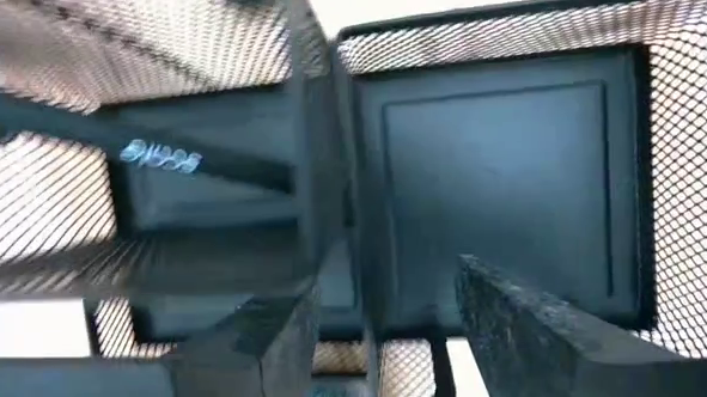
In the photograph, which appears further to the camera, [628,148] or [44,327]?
[44,327]

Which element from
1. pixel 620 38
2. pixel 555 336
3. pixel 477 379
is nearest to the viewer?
pixel 555 336

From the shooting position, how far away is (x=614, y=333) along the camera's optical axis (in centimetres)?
6.3

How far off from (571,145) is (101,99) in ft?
0.628

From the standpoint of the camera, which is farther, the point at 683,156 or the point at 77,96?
the point at 77,96

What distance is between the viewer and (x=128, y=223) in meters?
0.167

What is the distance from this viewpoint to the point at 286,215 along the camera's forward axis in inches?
6.24

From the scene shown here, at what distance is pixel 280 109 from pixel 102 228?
0.097 m

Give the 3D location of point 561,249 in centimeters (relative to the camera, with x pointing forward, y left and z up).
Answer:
(14.9, -8.0, -2.0)

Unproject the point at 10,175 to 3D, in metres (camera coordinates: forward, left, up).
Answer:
(0.171, 0.154, 0.010)

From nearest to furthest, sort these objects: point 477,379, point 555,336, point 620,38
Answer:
1. point 555,336
2. point 620,38
3. point 477,379

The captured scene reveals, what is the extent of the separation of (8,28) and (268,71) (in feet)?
0.375

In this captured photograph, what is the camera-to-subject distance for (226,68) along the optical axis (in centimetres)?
15.5

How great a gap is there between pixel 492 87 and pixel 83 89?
16.9cm

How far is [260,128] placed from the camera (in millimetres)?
157

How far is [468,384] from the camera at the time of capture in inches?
6.19

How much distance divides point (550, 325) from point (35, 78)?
0.211 metres

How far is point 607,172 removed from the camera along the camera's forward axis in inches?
5.69

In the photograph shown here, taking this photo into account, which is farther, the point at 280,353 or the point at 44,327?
the point at 44,327

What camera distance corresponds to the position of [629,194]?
5.68 inches

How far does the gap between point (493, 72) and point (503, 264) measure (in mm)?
74

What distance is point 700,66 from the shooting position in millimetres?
138

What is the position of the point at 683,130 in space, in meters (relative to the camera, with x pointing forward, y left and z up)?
(0.141, -0.120, 0.025)
